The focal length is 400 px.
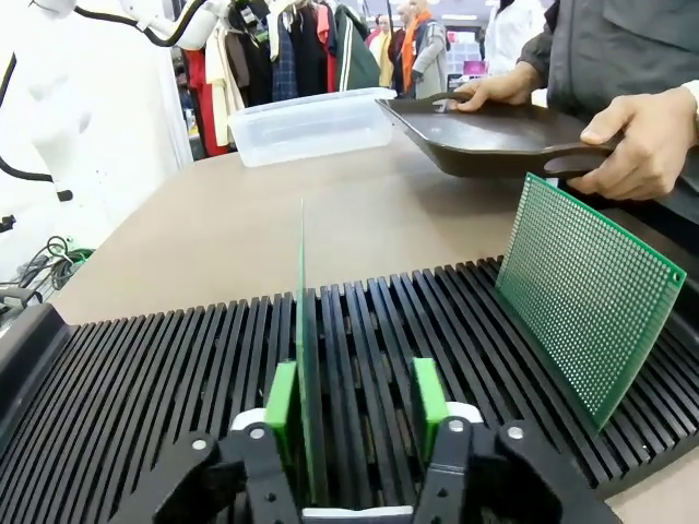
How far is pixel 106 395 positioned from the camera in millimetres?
187

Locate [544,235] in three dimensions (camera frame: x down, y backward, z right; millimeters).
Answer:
(-19, -189, 102)

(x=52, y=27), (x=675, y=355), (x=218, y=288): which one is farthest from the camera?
(x=52, y=27)

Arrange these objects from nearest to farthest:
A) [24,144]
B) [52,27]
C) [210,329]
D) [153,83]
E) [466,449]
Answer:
[466,449]
[210,329]
[52,27]
[24,144]
[153,83]

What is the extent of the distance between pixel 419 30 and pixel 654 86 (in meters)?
3.092

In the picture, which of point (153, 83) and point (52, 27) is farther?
point (153, 83)

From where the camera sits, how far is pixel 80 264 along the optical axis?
0.720m

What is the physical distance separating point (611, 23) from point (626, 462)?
490 millimetres

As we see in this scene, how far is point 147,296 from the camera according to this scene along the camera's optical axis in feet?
1.063

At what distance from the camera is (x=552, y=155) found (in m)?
0.299

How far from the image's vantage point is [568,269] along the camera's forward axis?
6.64 inches

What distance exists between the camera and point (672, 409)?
12.7 cm

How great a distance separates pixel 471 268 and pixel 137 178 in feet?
6.283

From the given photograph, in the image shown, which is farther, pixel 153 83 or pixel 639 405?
pixel 153 83

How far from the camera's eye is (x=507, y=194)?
434 mm

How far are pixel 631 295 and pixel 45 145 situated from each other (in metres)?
0.953

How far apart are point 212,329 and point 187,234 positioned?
26.2 cm

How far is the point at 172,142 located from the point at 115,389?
2.018 metres

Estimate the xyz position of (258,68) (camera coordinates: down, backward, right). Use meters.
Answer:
(-0.983, -1.705, -0.447)

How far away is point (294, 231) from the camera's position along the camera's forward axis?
0.411 meters

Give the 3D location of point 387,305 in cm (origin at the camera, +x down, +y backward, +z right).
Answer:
(2.1, -23.6, 2.2)

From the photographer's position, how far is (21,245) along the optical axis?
966 mm

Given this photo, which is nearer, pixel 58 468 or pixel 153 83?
pixel 58 468
